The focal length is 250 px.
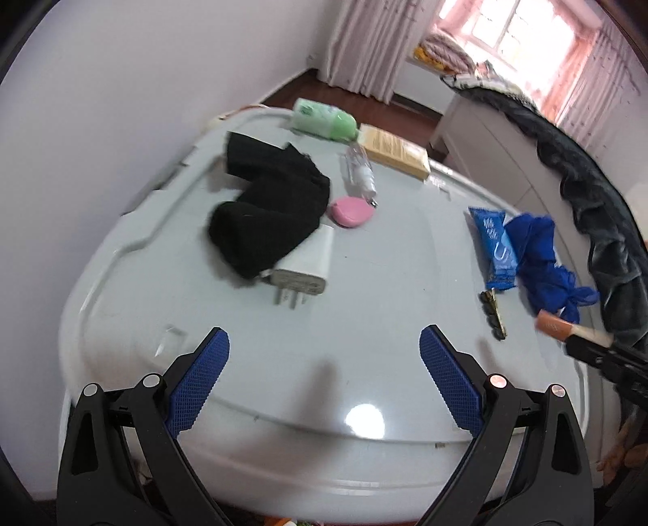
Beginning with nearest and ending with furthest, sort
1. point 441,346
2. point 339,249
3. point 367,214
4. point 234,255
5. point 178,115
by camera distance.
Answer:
point 441,346 → point 234,255 → point 339,249 → point 367,214 → point 178,115

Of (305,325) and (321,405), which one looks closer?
(321,405)

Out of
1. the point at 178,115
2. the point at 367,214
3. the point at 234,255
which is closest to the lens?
the point at 234,255

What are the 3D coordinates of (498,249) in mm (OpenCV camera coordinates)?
(213, -18, 256)

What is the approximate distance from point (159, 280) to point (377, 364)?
0.175 metres

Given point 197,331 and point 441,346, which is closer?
point 441,346

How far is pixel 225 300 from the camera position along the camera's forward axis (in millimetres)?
168

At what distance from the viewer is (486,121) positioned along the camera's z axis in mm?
774

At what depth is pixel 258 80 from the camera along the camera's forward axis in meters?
0.816

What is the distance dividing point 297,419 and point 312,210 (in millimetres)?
145

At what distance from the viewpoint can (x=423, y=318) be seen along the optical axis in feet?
0.665

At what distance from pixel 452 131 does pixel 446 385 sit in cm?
143.0

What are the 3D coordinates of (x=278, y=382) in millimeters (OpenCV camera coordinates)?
(-31, 77, 145)

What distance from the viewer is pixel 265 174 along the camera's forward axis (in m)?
0.188

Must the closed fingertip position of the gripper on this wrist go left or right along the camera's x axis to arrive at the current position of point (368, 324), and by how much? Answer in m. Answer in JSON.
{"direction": "right", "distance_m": 0.033}

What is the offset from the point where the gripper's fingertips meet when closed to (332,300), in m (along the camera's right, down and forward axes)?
(0.005, -0.006, 0.060)

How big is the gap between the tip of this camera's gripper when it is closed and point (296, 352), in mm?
44

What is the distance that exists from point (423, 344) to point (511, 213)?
41.1cm

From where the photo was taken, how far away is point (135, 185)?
0.398 meters

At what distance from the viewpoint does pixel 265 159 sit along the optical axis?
21.2 cm

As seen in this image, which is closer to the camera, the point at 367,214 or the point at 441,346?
the point at 441,346

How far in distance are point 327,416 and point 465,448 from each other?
12.6 cm

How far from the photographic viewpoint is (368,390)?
0.156 meters

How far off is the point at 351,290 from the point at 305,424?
109 millimetres

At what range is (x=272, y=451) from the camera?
0.389 ft

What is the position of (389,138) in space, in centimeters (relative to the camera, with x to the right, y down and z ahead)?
(9.2, -18.1, 32.4)

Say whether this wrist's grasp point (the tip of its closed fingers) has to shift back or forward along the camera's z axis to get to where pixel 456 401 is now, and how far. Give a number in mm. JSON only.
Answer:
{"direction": "back", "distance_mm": 59}
